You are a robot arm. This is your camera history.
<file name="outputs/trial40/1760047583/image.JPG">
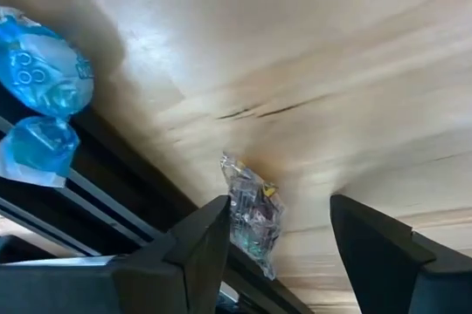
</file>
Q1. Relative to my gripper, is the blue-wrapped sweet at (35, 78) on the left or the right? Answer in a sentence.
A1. The lateral correction needed for the blue-wrapped sweet at (35, 78) is to the left.

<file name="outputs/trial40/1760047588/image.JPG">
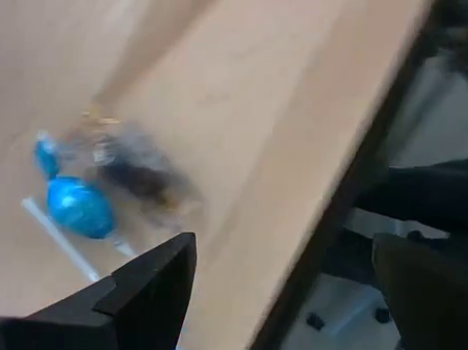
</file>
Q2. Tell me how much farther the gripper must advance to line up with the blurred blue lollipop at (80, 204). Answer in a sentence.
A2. The forward offset of the blurred blue lollipop at (80, 204) from the gripper's fingertips along the gripper's pointing direction is 0.019 m.

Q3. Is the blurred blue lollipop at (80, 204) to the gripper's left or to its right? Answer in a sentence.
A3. From the hand's current position, the blurred blue lollipop at (80, 204) is to the left.

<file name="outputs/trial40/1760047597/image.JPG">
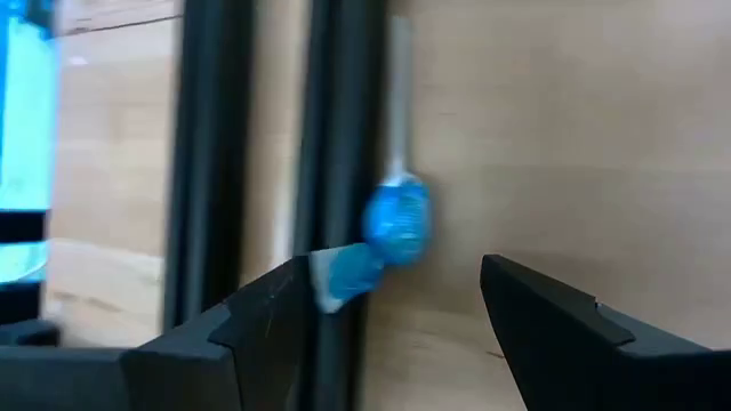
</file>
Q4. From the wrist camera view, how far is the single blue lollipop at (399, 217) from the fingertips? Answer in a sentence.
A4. Measured at the fingertips, my distance to the single blue lollipop at (399, 217) is 0.017 m.

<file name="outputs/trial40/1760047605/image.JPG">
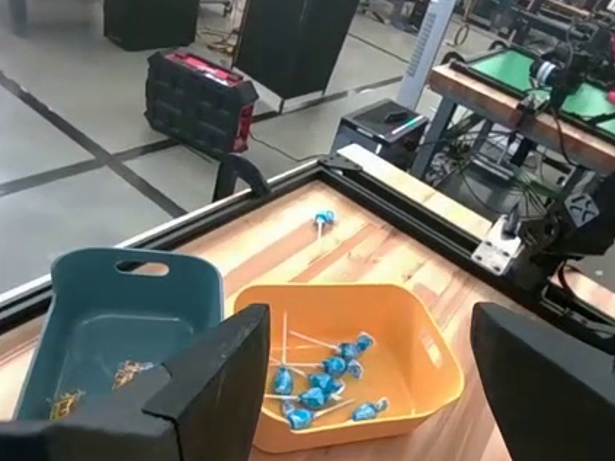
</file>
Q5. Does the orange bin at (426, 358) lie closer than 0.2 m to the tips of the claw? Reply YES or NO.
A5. NO

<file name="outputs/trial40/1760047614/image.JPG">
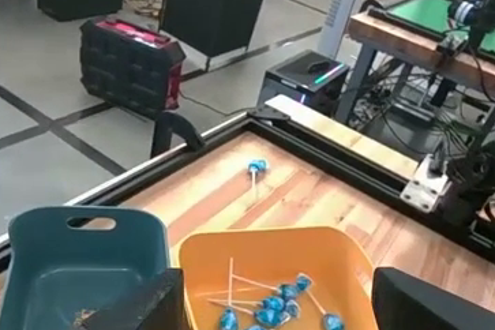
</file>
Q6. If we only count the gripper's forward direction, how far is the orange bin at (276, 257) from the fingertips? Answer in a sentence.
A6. The axial distance from the jaws to the orange bin at (276, 257) is 0.354 m.

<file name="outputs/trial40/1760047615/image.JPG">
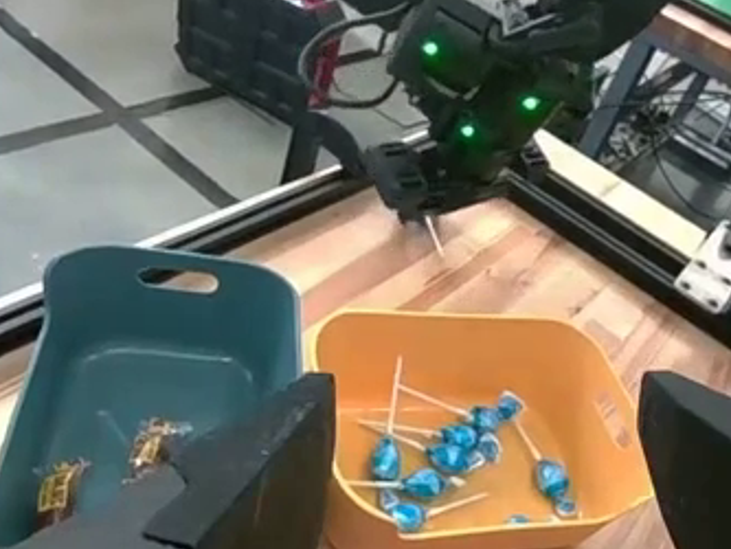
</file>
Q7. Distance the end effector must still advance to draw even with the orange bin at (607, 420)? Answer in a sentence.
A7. The gripper's remaining advance to be level with the orange bin at (607, 420) is 0.316 m.

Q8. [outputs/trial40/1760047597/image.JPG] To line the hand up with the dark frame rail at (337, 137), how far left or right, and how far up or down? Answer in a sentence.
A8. The alignment correction needed for the dark frame rail at (337, 137) in the gripper frame is 0.019 m to the left and 0.037 m up.

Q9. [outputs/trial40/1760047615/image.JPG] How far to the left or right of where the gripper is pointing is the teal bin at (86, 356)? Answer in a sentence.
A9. With respect to the gripper tips, the lateral displacement of the teal bin at (86, 356) is 0.229 m to the left.

